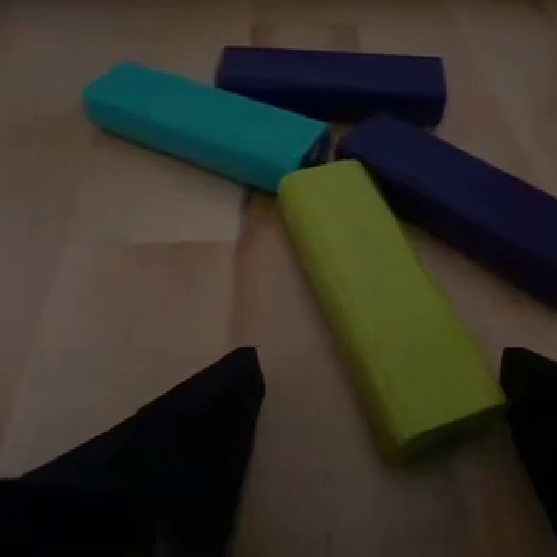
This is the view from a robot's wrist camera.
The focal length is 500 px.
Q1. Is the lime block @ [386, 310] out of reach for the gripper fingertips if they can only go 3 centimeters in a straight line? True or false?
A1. false

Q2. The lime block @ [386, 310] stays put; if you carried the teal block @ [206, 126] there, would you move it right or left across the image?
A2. right

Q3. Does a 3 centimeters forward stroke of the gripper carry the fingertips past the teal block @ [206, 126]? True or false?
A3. false

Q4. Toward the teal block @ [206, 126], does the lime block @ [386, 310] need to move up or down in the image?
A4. up

